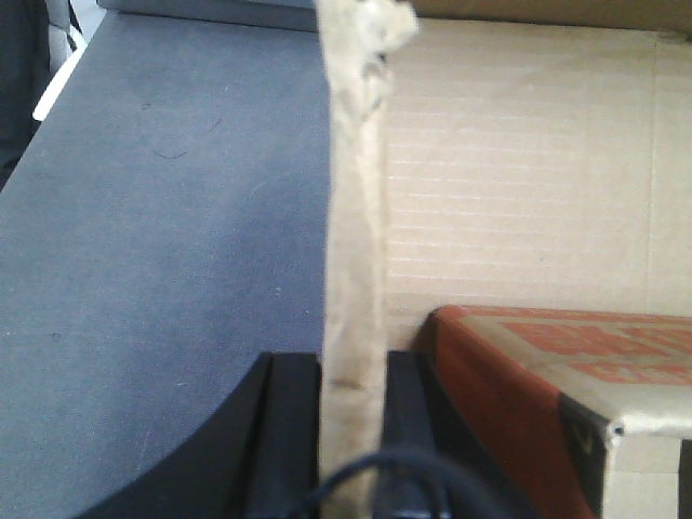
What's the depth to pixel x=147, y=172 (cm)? It's roughly 66.4 centimetres from the lens.
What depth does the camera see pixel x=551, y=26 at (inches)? About 11.0 inches.
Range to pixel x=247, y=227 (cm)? Roughly 62.7 centimetres.
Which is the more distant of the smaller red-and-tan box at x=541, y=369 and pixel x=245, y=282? Pixel x=245, y=282 is the farther one.
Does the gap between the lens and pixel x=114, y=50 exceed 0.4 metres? Yes
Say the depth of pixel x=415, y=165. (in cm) It's roughly 26.9 centimetres from the lens.
